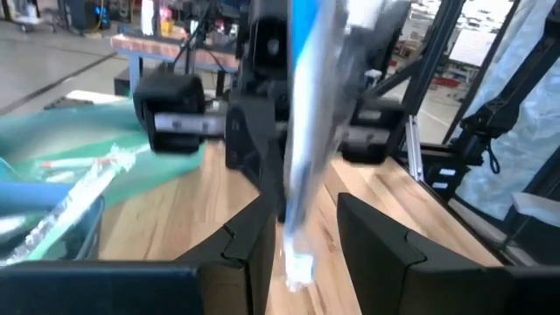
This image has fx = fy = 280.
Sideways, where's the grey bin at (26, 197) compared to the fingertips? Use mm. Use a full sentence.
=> To be in line with the grey bin at (26, 197), the fingertips should slide 247 mm to the left.
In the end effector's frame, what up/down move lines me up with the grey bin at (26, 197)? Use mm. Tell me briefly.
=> Move the gripper 66 mm down.
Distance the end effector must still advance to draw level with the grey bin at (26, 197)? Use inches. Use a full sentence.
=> Counting only the direction the gripper points, the grey bin at (26, 197) is ahead of the jaw tips by 5.3 in.
